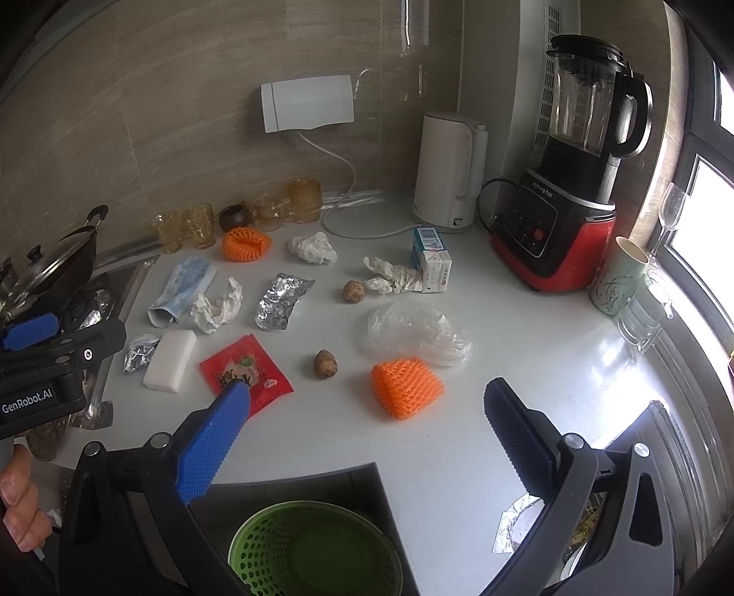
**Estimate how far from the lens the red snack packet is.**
~0.343 m

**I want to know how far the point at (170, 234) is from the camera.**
~0.545 m

